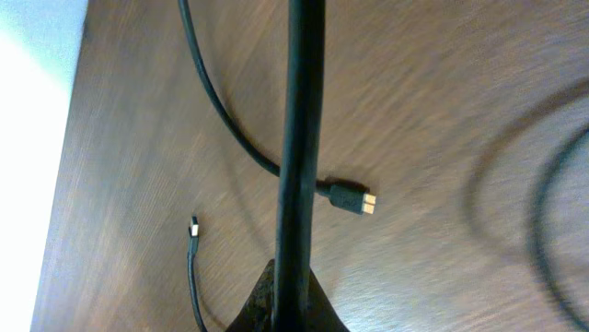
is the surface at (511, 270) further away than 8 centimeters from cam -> yes
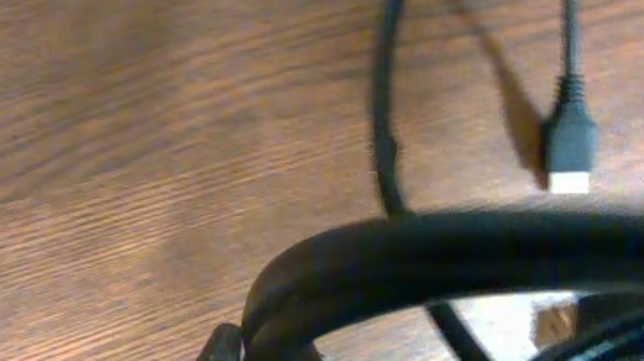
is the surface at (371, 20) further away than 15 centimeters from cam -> yes
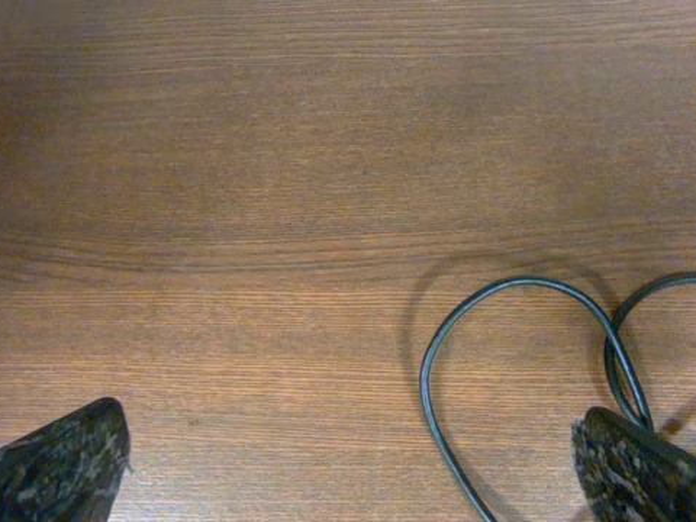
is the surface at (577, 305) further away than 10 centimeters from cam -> yes
